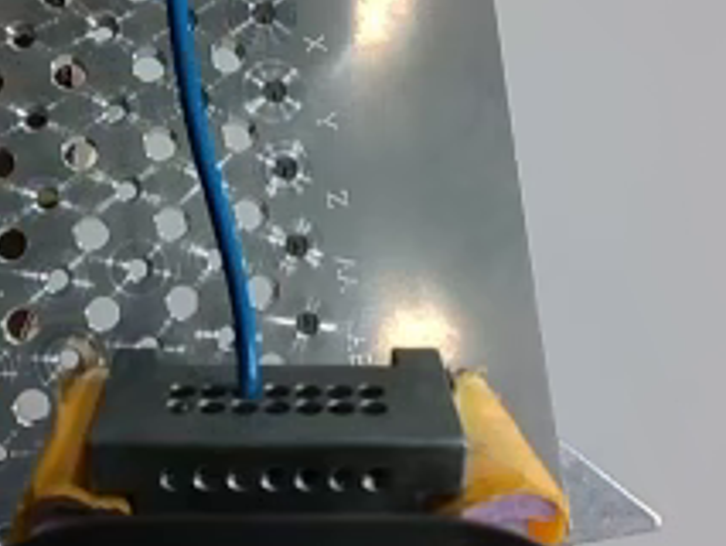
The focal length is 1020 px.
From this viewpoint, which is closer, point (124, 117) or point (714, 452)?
point (124, 117)

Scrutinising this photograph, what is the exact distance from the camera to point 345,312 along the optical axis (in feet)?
0.860

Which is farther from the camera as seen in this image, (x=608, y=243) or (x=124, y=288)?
(x=608, y=243)

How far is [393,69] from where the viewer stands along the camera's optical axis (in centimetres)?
26.7

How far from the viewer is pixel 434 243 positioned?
269 mm

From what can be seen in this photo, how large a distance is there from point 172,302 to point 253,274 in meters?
0.022

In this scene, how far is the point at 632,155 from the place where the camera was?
29.5 centimetres

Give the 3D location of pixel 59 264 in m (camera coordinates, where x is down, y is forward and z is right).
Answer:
(-0.002, 0.244, -0.074)

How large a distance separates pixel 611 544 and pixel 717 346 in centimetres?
6.3

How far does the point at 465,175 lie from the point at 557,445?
0.074 meters

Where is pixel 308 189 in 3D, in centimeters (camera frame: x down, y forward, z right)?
(-2.1, 26.0, -1.4)

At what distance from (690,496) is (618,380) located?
0.129ft

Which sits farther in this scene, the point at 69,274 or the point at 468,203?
the point at 468,203

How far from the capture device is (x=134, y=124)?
24.9cm

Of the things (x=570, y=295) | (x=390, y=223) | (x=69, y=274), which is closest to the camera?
(x=69, y=274)

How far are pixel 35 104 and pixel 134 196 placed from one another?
0.107 feet

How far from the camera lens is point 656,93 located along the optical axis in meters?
0.297

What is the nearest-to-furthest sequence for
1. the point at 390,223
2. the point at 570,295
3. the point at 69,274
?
the point at 69,274, the point at 390,223, the point at 570,295

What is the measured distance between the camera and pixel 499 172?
0.273 metres

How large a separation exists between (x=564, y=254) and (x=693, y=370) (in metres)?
0.051

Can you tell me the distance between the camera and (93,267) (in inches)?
9.68

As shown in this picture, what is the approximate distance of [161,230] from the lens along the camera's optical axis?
0.824 feet

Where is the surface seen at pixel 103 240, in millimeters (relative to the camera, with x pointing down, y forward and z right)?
(-8, 247, -63)
